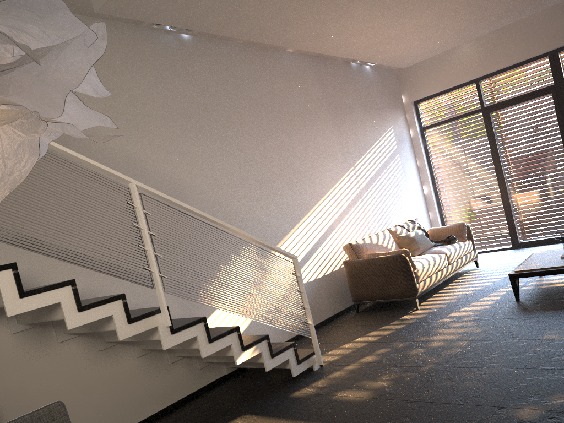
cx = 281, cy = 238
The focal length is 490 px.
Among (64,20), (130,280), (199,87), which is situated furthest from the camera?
(199,87)

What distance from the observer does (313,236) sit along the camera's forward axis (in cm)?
621

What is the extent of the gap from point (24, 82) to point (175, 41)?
14.8 feet

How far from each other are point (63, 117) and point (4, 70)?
39 cm

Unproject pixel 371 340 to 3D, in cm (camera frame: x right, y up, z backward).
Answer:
(91, -104, -497)

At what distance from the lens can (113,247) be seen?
3.08 m

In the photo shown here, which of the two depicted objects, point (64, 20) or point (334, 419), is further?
point (334, 419)

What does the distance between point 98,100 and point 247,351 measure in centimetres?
250

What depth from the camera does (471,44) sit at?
7.93 meters

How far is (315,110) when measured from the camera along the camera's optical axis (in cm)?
669

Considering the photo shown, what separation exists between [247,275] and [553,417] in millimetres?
2264

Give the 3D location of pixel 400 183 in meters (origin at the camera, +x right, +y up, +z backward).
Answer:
(1.99, 0.93, -8.23)

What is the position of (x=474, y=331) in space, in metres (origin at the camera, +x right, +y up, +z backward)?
(1.76, -0.85, -4.46)

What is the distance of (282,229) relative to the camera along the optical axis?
19.0 feet

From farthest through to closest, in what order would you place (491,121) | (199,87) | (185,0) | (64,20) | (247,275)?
(491,121) → (199,87) → (185,0) → (247,275) → (64,20)

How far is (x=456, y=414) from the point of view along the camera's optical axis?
9.79ft

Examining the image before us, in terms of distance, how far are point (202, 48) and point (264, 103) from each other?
100 centimetres

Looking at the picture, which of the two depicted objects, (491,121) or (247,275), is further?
(491,121)

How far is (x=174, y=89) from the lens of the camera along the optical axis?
4884 millimetres

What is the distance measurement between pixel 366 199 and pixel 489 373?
4.18 meters

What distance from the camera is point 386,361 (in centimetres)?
424

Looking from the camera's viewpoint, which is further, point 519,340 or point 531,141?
point 531,141

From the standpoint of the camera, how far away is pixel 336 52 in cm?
656
